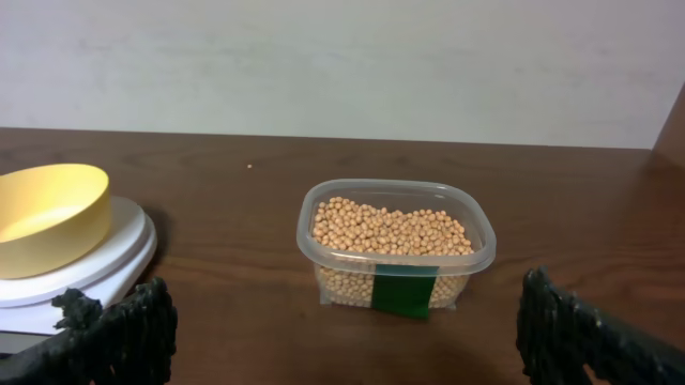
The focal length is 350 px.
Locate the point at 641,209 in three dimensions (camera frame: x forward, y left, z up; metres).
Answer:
(0.434, -0.382, -0.024)

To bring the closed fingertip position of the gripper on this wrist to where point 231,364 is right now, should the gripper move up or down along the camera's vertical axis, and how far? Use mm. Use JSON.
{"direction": "down", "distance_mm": 94}

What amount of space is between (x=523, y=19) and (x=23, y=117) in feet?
2.79

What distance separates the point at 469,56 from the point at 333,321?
47.1cm

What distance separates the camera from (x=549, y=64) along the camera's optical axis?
56.0 cm

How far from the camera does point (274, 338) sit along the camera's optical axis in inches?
10.79

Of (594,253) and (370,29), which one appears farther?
(370,29)

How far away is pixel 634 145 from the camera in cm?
63.3

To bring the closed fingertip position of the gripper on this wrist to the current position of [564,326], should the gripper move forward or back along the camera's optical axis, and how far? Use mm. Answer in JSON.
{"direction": "back", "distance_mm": 22}

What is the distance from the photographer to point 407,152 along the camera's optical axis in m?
0.57

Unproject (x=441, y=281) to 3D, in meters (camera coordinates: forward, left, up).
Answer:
(0.265, -0.078, -0.070)

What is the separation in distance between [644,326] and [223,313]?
0.35 metres

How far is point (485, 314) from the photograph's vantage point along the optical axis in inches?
11.62

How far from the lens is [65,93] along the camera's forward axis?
58.2 cm

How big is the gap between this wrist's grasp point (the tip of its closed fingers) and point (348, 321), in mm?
207

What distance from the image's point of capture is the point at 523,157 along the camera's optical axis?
1.850 ft

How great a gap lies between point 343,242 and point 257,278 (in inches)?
3.95

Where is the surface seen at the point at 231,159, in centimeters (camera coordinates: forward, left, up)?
(53.7, 16.6, 4.7)

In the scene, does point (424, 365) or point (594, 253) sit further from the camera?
point (594, 253)

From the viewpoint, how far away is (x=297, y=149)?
1.896 feet

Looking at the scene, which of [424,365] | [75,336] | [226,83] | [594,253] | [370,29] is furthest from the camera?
[226,83]

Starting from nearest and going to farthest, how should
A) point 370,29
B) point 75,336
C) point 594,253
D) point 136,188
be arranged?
point 75,336, point 594,253, point 136,188, point 370,29

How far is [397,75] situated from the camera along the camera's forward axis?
571 mm

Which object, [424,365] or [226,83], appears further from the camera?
[226,83]

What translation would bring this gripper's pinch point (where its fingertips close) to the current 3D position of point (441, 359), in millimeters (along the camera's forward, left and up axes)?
(165, -77, -92)

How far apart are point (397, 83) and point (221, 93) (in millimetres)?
296

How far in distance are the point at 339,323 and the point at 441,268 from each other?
0.10 metres
